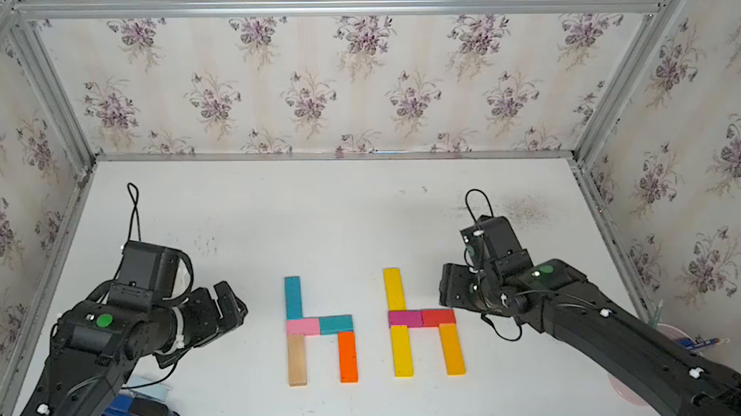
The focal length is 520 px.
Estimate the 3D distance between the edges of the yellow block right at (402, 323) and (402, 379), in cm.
10.0
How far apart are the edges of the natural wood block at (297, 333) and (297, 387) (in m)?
0.09
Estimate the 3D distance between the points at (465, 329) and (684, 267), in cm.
42.3
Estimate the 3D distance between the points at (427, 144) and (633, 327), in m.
0.79
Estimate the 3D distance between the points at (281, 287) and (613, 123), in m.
0.82
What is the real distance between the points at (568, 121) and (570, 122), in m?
0.004
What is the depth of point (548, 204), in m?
1.15
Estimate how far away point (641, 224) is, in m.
1.09
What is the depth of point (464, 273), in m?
0.79
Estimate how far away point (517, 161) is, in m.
1.26
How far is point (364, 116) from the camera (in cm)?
119.7
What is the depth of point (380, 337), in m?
0.94
